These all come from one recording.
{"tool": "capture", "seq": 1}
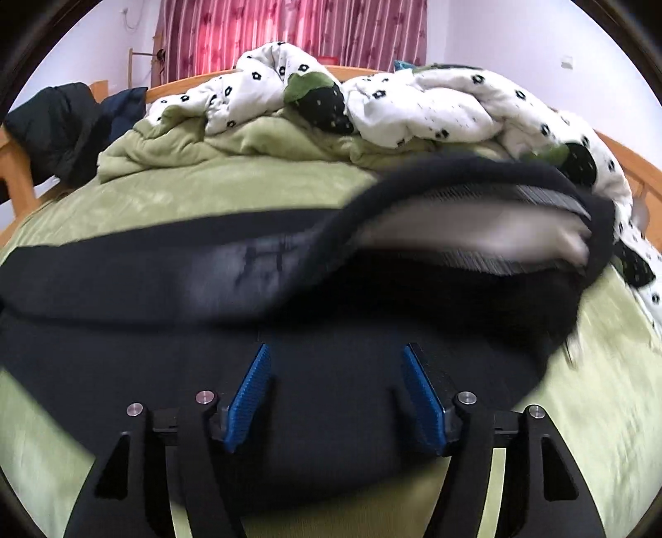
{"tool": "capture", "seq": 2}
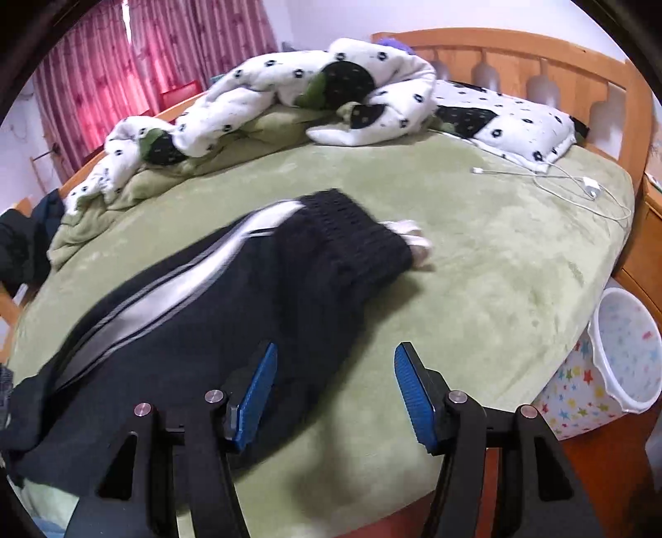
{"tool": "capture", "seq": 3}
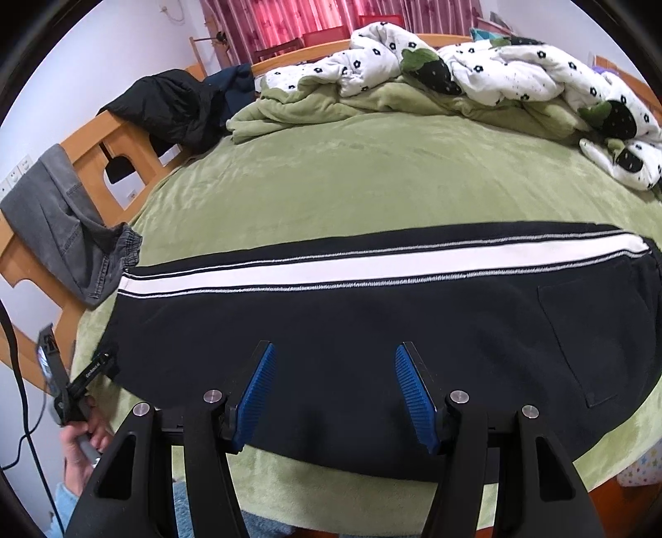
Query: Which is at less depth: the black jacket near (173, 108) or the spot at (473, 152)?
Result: the spot at (473, 152)
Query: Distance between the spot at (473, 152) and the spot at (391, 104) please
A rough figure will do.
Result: 13 in
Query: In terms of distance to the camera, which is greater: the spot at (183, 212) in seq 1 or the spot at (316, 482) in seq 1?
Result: the spot at (183, 212) in seq 1
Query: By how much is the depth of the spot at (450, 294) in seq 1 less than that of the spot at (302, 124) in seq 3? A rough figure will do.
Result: 21 in
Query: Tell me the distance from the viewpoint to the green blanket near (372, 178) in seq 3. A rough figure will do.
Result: 16 in
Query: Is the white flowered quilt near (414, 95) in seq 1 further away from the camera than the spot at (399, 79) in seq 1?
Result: no
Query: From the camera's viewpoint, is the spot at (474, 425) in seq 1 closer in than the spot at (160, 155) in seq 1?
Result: yes
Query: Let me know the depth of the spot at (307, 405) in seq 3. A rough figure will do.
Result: 8 in
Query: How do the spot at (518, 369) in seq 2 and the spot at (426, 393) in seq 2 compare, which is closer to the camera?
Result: the spot at (426, 393) in seq 2
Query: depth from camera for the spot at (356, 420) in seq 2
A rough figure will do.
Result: 6 in
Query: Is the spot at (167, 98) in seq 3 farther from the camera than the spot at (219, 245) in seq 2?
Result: yes
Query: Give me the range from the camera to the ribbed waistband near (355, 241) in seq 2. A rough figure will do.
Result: 8 in
